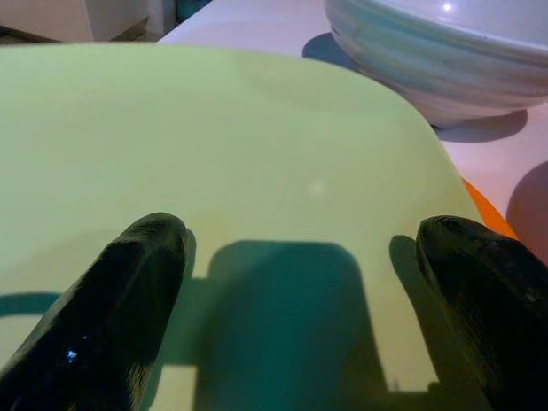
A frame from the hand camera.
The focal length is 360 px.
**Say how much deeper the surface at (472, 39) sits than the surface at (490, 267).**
60 mm

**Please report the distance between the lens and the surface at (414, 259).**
111 mm

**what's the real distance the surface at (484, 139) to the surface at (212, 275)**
179 mm

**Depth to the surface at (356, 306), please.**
101 mm

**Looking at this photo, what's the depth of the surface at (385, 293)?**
105 mm

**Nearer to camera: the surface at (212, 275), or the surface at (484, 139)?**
the surface at (212, 275)

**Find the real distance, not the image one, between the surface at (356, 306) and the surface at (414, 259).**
26 mm

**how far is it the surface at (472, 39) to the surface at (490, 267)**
101 mm

